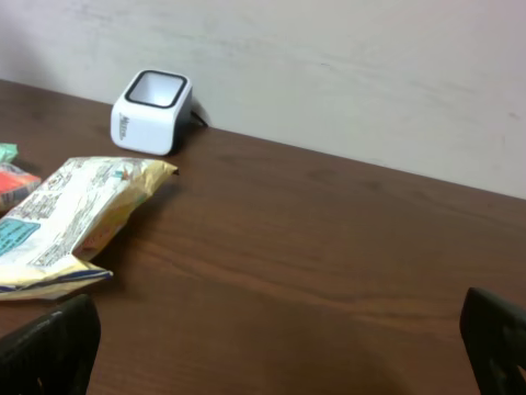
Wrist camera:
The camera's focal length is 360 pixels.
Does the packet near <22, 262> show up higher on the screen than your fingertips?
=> yes
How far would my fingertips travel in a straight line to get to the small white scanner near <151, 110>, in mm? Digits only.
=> 449
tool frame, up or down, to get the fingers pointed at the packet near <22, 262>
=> down
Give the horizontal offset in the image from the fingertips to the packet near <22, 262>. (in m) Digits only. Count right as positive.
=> -0.176
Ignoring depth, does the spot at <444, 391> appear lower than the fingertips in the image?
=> yes
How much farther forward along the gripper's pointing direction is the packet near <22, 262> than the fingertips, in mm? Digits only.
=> 130
